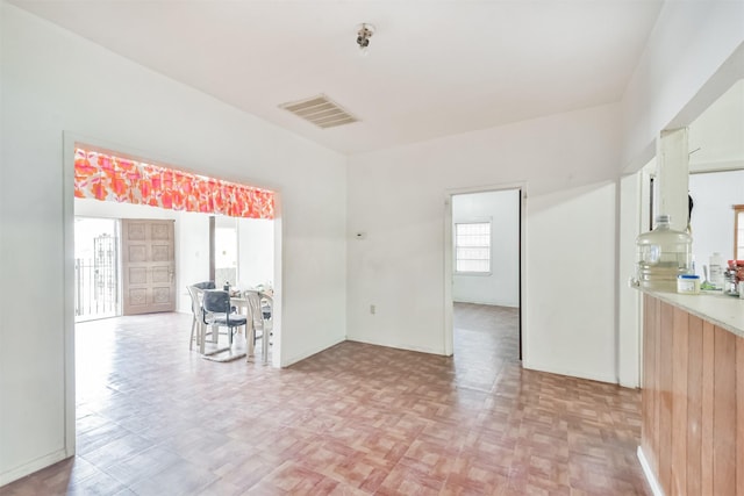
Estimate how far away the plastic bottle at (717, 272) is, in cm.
169.3
